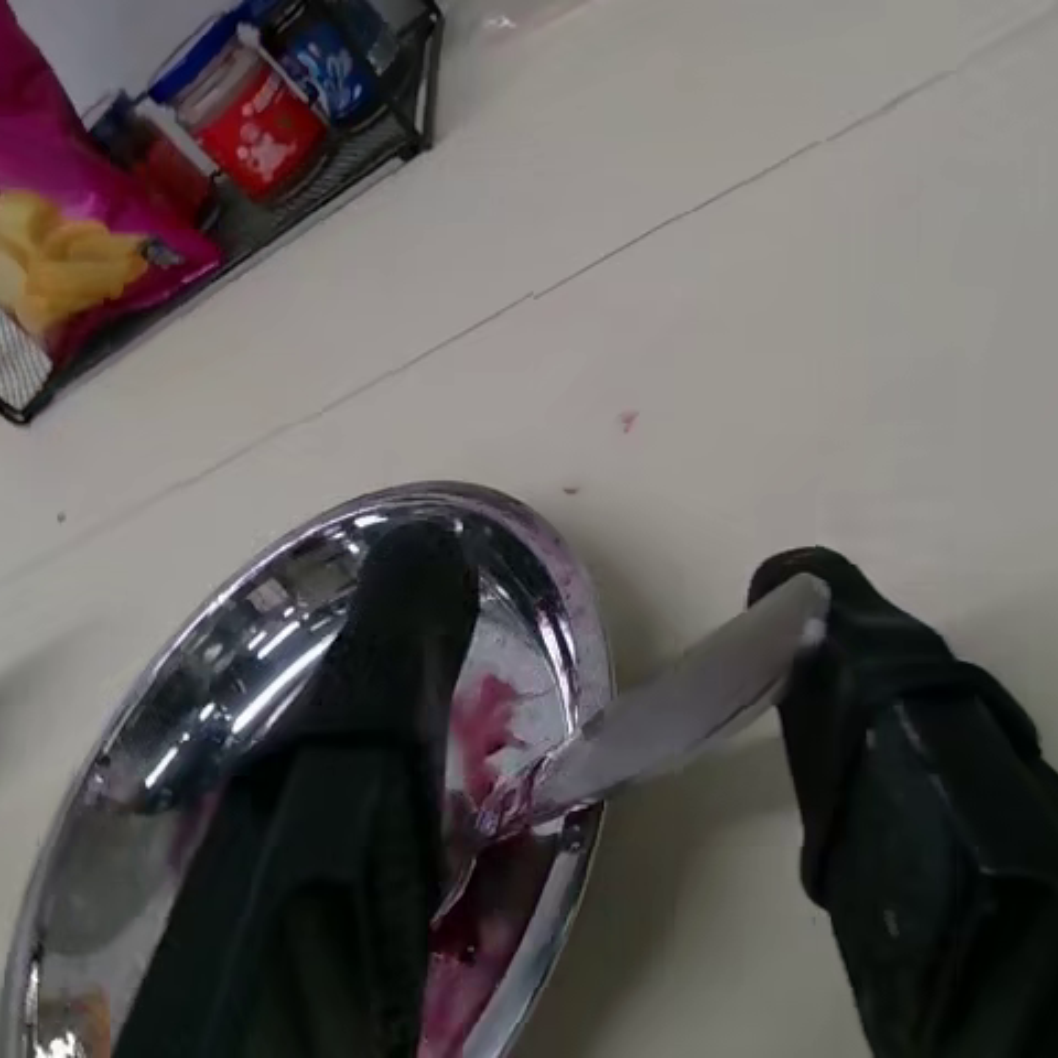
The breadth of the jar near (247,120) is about 0.053 m.
